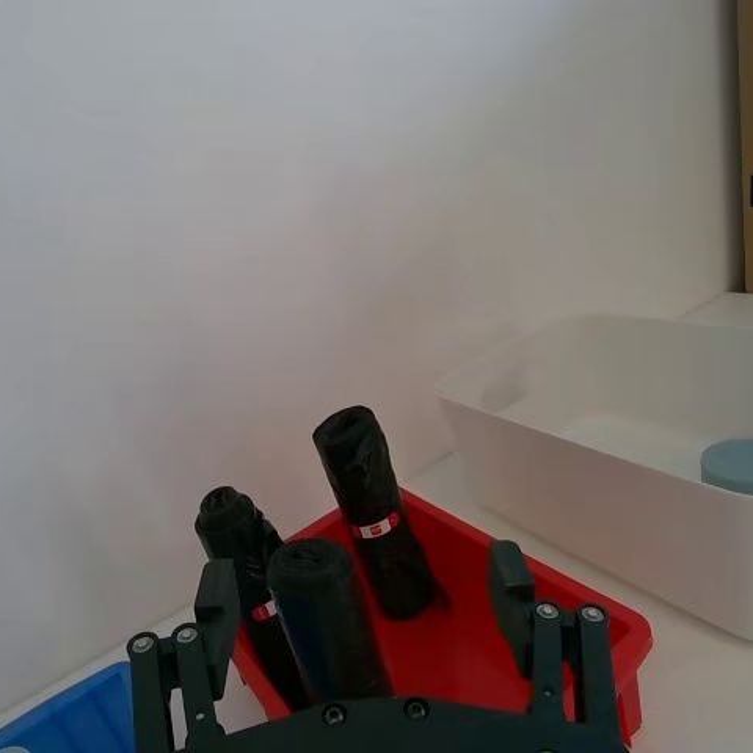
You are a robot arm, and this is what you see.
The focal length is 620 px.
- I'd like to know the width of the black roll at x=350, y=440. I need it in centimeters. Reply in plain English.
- The width across the black roll at x=350, y=440 works out to 3.8 cm.
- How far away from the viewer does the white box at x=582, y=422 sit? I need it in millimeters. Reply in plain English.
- Looking through the camera, the white box at x=582, y=422 is about 616 mm away.
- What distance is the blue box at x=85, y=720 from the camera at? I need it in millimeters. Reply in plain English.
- The blue box at x=85, y=720 lies at roughly 383 mm from the camera.
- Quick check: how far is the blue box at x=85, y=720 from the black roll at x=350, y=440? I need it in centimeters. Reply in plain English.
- The blue box at x=85, y=720 and the black roll at x=350, y=440 are 24.2 cm apart.
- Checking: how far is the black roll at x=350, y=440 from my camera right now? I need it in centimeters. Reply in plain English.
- The camera sees the black roll at x=350, y=440 at a depth of 39.4 cm.
